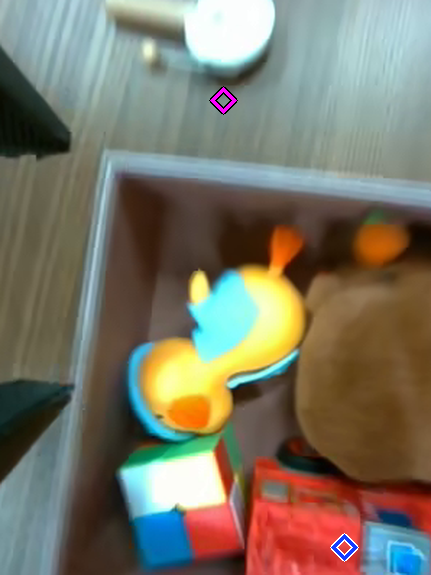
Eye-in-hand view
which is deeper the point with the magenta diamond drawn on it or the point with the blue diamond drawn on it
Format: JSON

{"estimate": "point with the magenta diamond drawn on it"}

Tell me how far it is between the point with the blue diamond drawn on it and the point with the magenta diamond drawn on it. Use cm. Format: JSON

{"estimate_cm": 23.6}

